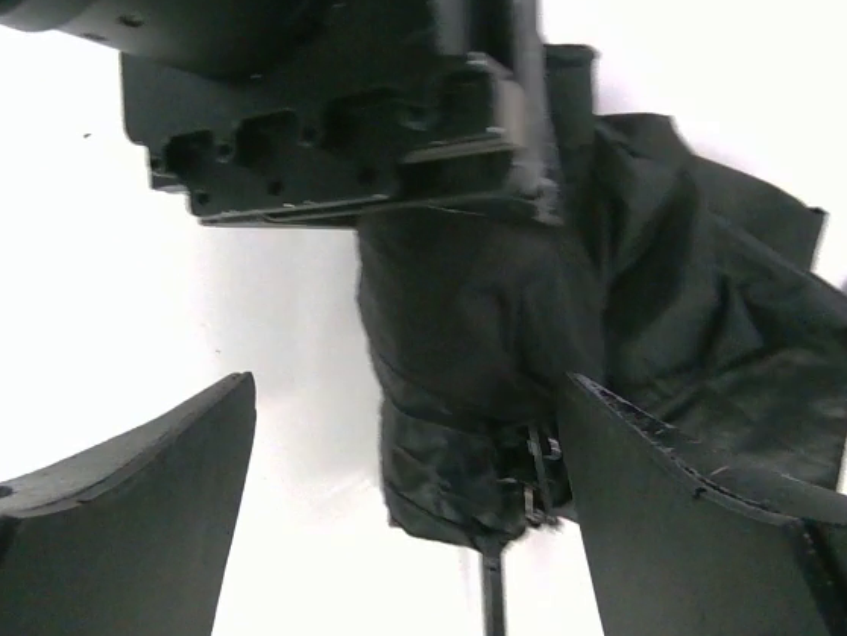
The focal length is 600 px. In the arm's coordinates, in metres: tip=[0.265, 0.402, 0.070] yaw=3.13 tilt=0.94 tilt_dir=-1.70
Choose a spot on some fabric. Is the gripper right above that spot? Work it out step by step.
Fabric: pixel (674, 293)
Spot straight below the gripper: (392, 384)
Error right in the image ≈ 0.100 m
Error up in the image ≈ 0.027 m
Image right, in the arm's axes = (cos(yaw), sin(yaw)) = (cos(3.13), sin(3.13)) = (-1.000, 0.012)
Image up, in the arm's axes = (-sin(yaw), cos(yaw)) = (-0.012, -1.000)
Move = error right · image right + error up · image up = 0.100 · (-1.000, 0.012) + 0.027 · (-0.012, -1.000) = (-0.100, -0.026) m
New position = tip + move = (0.265, 0.402) + (-0.100, -0.026) = (0.165, 0.376) m
Length of the move = √((-0.100)² + (-0.026)²) = 0.103 m
Lined up (within 0.02 m)? 0.103 ≥ 0.02, so no
